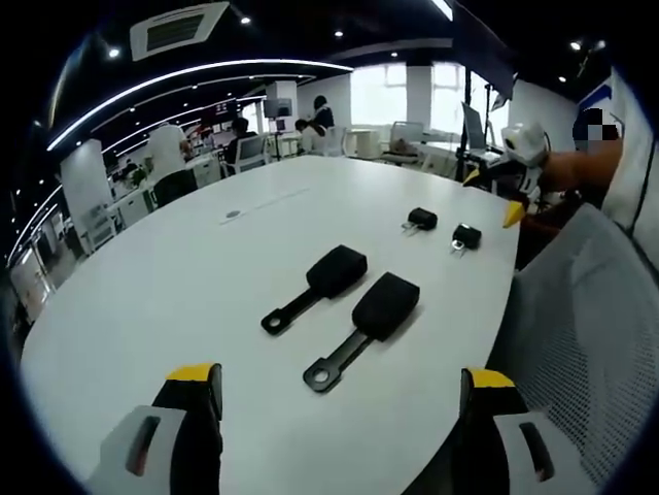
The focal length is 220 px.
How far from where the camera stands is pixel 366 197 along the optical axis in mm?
527

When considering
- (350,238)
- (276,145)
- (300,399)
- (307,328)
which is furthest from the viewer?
(276,145)

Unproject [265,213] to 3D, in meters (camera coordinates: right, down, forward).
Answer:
(-0.172, -0.115, 0.479)

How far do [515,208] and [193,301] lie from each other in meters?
0.507

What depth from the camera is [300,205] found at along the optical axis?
1.650ft

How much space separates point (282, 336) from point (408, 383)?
13.8 centimetres

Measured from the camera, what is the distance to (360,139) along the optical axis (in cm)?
286.2

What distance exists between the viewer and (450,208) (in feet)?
1.565

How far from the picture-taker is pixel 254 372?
7.34 inches

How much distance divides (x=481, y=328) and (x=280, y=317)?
0.239m

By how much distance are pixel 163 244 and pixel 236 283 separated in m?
0.311

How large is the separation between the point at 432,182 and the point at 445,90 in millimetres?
4100

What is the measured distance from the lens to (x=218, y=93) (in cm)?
390.9

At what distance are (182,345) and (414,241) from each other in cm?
38.4

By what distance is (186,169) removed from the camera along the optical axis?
5.477ft

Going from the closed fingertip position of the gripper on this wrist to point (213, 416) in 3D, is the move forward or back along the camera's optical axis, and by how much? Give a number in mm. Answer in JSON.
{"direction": "back", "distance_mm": 56}

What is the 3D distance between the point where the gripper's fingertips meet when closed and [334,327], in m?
0.117

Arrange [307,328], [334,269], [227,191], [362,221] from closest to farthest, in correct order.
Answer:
1. [307,328]
2. [334,269]
3. [362,221]
4. [227,191]

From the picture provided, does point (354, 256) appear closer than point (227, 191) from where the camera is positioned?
Yes

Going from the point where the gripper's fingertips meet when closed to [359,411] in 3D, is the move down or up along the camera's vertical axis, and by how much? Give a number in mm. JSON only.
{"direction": "down", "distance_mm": 69}

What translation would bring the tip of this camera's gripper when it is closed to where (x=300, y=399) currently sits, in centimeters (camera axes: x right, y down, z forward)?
(-3.8, 6.4, 5.1)

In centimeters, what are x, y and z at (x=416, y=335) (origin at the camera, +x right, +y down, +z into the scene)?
(8.4, 7.8, 21.6)

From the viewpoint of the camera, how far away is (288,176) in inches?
28.99

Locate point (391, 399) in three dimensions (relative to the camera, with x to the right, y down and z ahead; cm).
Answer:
(4.7, 12.1, 16.3)

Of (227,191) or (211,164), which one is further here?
(211,164)

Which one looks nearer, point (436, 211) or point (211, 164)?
point (436, 211)

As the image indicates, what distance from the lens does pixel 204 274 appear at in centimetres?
31.0
